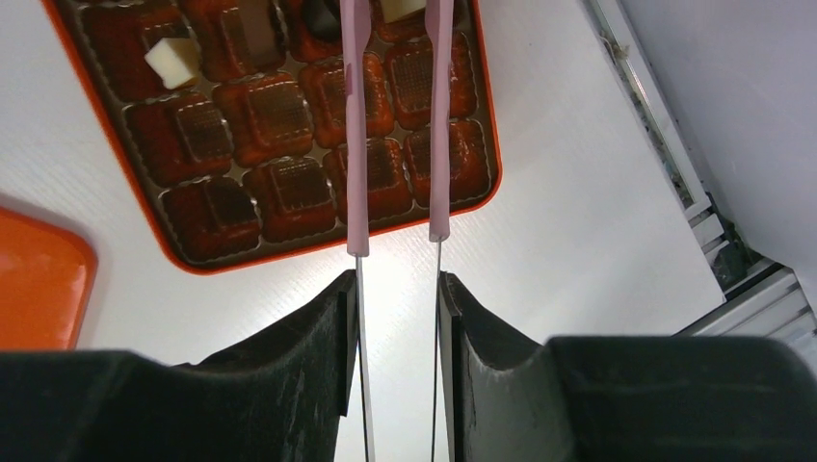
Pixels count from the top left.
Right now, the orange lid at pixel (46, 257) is 0.256 m from the gripper tips.
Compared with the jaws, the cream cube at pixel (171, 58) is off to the left.
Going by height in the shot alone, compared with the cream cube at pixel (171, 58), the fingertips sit lower.
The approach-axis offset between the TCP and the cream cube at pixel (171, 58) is 0.107 m.
